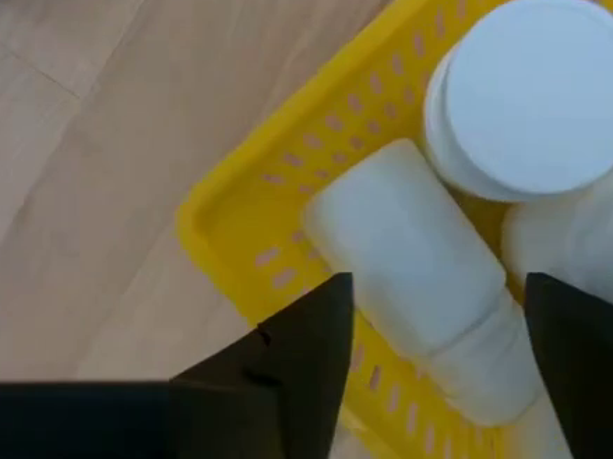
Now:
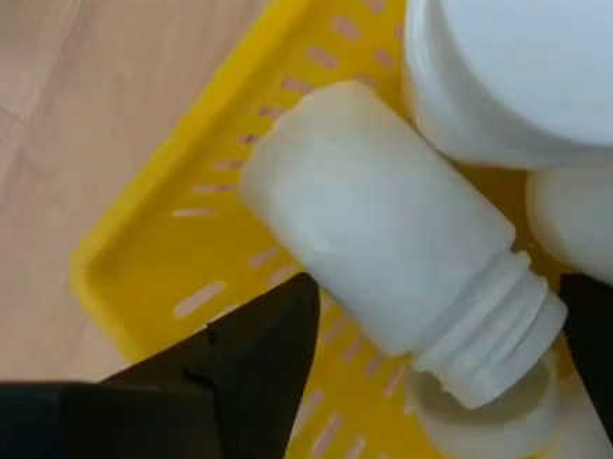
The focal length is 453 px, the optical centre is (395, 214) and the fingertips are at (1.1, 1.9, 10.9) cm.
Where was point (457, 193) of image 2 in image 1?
[463, 236]
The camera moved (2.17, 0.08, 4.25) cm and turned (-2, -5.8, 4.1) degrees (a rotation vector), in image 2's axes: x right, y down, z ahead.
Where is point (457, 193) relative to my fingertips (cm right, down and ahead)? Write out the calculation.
In image 1: (463, 236)
Lens distortion: small
Corrected for the turn = (463, 236) rotated by (2, 5.8, -4.1) degrees = (512, 214)
Disparity in x = 512 - 457 = 55 px
Pixels from centre = 512 - 395 = 117 px
Depth = (focal length * move right - pixels from centre * move ahead) / disparity = (453 * 2.17 - 117 * 4.25) / 55 = (983.01 - 497.25) / 55 = 485.76 / 55 = 8.8 cm
Right of the camera = (x - centre x) * depth / focal length = (457 - 395) * 8.8 / 453 = 1.2 cm
Down from the camera = (y - centre y) * depth / focal length = (193 - 214) * 8.8 / 453 = -0.4 cm
Offset = (right, down, depth) - fingertips = (1.2, -0.4, 8.8) - (1.1, 1.9, 10.9) = (0.1, -2.3, -2.1) cm
Between the fingers? no
